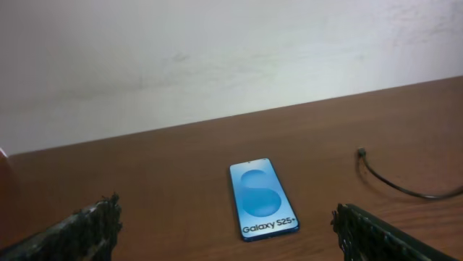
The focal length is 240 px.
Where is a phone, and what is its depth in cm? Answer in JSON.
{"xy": [268, 217], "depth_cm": 31.6}
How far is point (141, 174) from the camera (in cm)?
46.5
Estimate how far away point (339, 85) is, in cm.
63.8
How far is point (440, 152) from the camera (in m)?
0.39
